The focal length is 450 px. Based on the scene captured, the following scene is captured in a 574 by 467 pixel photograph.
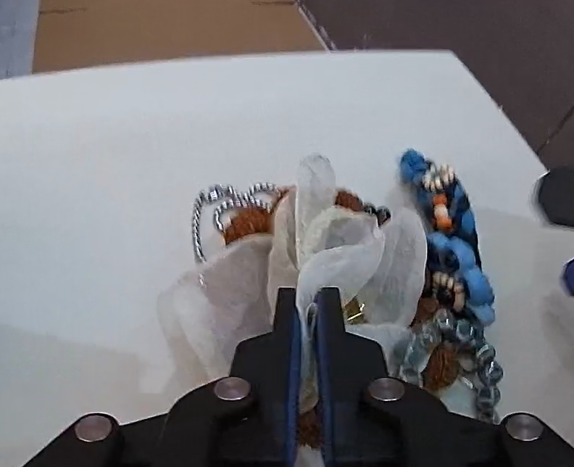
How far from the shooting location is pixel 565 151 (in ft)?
1.766

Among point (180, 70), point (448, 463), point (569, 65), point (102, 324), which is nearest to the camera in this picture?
point (448, 463)

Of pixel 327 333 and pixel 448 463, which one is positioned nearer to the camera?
pixel 448 463

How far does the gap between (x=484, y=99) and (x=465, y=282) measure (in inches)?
6.82

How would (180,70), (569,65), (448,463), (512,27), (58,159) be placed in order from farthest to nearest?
1. (512,27)
2. (569,65)
3. (180,70)
4. (58,159)
5. (448,463)

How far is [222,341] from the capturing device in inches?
5.07

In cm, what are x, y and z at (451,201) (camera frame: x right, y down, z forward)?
(6.2, -1.1, 16.0)

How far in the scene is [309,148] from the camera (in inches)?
7.89

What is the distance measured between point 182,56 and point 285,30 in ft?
0.940

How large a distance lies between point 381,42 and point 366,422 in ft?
2.922

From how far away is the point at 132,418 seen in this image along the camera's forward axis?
12.3 centimetres

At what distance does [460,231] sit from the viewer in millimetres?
152

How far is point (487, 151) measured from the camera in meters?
0.235

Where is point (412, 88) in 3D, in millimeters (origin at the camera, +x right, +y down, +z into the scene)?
(74, -84, 246)

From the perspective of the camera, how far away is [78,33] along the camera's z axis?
32.27 inches

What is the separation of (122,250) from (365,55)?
0.608ft

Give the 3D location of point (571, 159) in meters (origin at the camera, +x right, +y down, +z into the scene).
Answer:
(0.402, -0.095, 0.534)

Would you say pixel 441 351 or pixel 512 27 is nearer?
pixel 441 351

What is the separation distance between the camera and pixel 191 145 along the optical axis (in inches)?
7.23

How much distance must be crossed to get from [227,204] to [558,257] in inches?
6.75

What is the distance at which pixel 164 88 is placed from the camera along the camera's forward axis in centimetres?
19.6

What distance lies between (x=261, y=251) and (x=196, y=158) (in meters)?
0.062

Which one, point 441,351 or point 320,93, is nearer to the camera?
point 441,351
